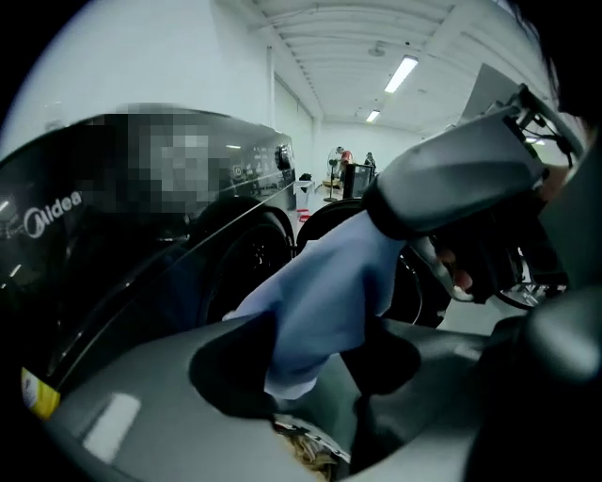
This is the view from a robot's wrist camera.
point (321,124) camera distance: 403.9cm
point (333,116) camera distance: 380.0cm
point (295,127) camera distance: 257.3cm
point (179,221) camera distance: 10.6cm
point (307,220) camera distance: 40.0cm
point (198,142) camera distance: 10.6cm
